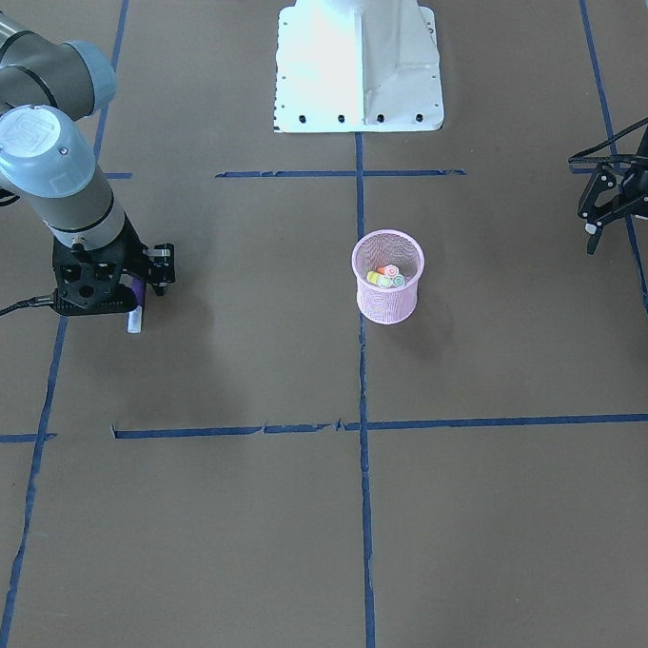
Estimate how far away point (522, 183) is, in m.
1.007
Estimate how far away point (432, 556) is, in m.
0.777
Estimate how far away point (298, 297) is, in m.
0.910
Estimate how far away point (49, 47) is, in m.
0.706
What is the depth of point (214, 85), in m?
1.056
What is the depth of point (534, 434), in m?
0.841
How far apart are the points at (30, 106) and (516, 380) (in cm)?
61.7
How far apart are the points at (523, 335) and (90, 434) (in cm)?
57.0
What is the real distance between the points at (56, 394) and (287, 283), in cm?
32.7
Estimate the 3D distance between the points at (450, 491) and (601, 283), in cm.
37.1
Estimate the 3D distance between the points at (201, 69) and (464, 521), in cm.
82.4
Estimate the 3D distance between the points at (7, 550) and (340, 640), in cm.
39.8
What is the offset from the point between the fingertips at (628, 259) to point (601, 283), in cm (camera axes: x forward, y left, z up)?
16.8, -1.8, -1.1
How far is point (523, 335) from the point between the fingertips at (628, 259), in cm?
18.4
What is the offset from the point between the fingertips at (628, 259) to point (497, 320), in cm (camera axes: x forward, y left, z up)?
14.0, 13.4, -6.5
